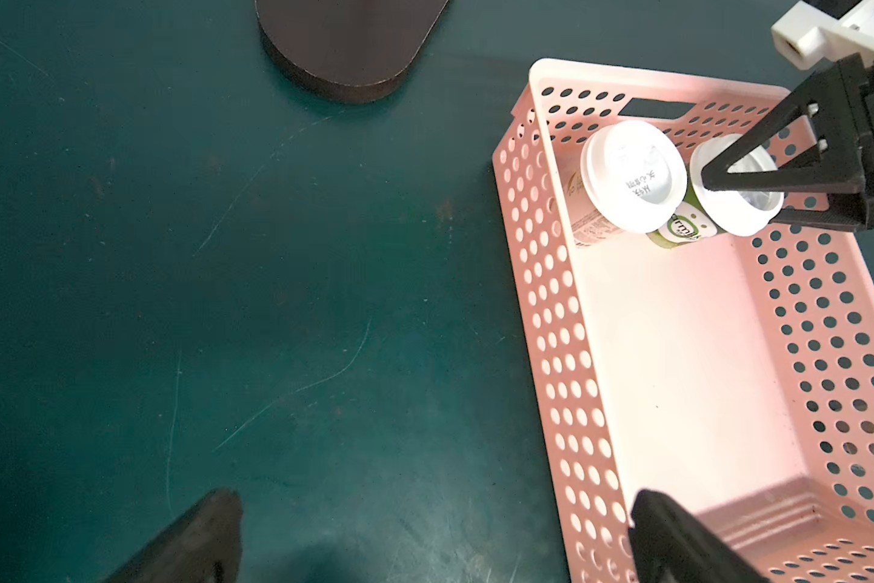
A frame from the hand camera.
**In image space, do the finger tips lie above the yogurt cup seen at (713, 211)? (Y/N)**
N.

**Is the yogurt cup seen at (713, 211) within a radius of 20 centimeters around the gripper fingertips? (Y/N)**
N.

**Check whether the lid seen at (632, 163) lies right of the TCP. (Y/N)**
Y.

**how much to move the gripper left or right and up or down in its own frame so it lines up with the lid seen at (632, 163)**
Move 12.8 centimeters right and 3.4 centimeters up.

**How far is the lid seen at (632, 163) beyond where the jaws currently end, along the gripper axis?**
The lid seen at (632, 163) is 21.0 centimeters ahead.

